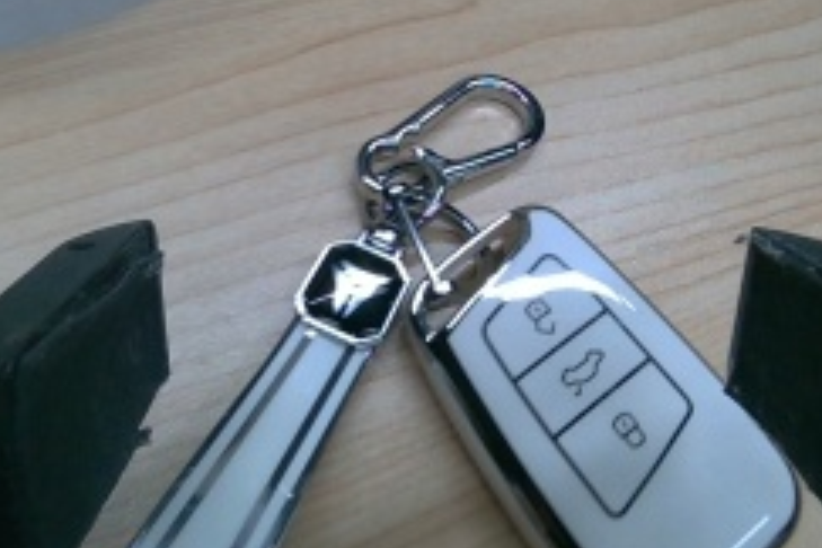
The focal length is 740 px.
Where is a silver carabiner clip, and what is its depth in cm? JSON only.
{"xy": [397, 157], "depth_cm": 14.8}
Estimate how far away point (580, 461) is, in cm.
10.4
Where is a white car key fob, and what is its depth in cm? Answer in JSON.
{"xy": [634, 468], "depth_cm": 10.3}
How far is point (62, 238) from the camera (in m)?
0.132
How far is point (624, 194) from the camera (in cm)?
15.3
